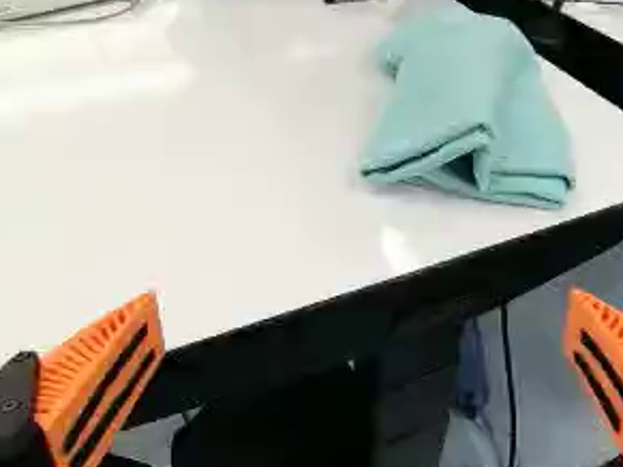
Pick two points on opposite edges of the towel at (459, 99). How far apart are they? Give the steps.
Actual size ≈ 13.9 cm
Edges: (388, 89), (560, 114)
Size in pixels = √((560 − 388)² + (114 − 89)²) = 174 px
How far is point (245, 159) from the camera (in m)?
0.388
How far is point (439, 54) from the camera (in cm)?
43.4
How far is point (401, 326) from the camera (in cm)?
32.4
